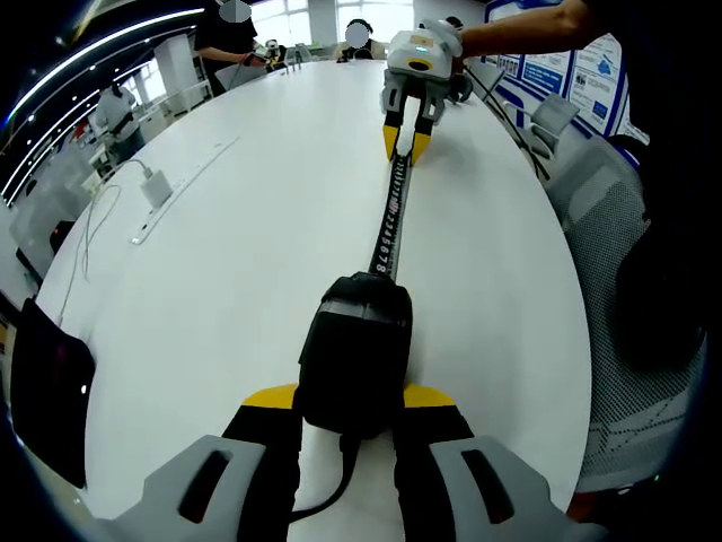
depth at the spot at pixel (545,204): 27.0 cm
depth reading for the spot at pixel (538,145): 110.8 cm
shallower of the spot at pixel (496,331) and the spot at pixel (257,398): the spot at pixel (257,398)
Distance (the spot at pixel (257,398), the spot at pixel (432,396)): 7.7 cm
